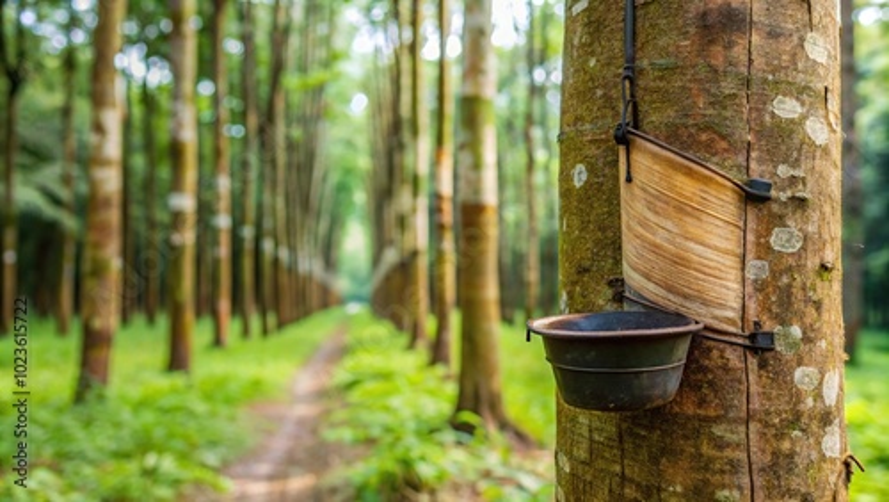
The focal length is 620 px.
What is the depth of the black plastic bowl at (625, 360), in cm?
116.2
